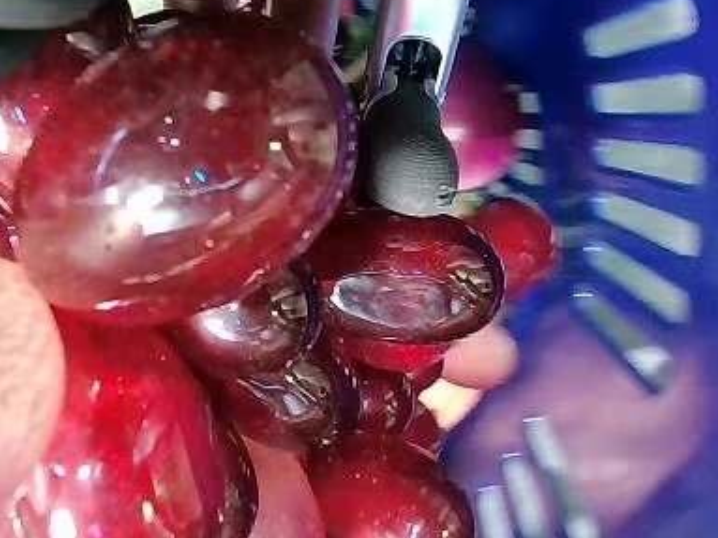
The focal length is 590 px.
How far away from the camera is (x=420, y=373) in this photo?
0.12 meters

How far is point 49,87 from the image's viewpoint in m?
0.07

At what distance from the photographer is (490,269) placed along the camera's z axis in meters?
0.11

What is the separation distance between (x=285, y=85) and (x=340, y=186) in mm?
15

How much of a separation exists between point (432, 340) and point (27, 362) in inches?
2.54

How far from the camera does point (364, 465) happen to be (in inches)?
4.30

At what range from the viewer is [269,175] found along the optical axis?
0.228ft

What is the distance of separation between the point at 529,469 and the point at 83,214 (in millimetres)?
204

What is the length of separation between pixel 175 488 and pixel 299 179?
0.04 meters

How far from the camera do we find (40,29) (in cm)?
6.2

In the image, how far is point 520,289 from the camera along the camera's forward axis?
134 mm

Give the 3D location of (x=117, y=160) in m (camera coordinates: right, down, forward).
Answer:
(-0.028, -0.012, 0.064)

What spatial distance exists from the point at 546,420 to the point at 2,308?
0.676ft

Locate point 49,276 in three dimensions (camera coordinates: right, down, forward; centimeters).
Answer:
(-3.8, 0.1, 6.8)

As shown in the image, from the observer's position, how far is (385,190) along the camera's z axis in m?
0.10

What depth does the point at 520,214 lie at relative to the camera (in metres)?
0.14

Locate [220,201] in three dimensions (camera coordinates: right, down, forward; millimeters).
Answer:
(-16, -8, 67)
